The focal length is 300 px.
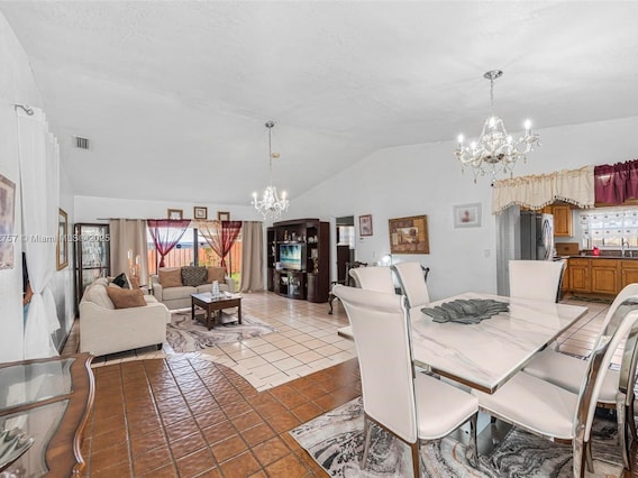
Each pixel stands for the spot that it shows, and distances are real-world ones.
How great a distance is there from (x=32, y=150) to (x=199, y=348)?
2.65 m

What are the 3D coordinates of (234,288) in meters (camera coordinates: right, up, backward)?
(-1.87, -1.11, -6.73)

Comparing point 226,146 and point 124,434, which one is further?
point 226,146

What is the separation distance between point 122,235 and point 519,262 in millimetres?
6946

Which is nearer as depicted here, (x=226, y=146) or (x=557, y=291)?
(x=557, y=291)

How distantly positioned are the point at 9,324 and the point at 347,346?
3.08m

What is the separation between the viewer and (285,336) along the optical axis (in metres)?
4.24

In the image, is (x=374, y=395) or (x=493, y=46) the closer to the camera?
(x=374, y=395)

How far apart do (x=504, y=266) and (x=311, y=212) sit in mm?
4294

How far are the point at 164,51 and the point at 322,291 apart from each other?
5143 millimetres

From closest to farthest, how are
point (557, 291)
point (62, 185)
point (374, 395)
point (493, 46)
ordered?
point (374, 395) → point (493, 46) → point (557, 291) → point (62, 185)

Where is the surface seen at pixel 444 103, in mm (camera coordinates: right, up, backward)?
(1341, 1445, -3173)

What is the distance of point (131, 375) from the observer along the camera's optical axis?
10.1 feet

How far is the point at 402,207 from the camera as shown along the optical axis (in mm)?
5391

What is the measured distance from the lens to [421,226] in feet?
16.6

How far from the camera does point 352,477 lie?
167cm

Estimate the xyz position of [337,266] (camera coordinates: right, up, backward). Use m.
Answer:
(0.43, -0.61, -6.71)

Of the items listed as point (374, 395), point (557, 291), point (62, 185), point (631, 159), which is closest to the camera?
point (374, 395)

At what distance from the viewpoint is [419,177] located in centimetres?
514

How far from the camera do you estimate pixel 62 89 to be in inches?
112

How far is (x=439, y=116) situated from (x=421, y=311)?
8.02ft

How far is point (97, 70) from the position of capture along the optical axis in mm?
2533

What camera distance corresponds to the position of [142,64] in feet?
7.92
